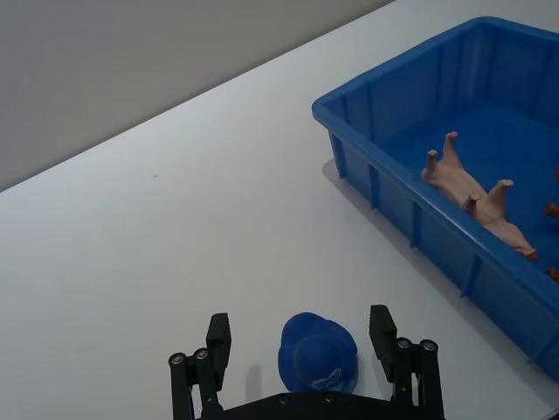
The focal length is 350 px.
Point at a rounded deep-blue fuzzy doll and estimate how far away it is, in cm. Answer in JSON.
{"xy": [319, 353], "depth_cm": 17.0}
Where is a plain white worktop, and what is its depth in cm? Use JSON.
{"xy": [175, 246], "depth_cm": 30.8}
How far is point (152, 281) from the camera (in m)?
0.289
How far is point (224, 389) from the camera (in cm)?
21.6
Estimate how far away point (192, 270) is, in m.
0.285
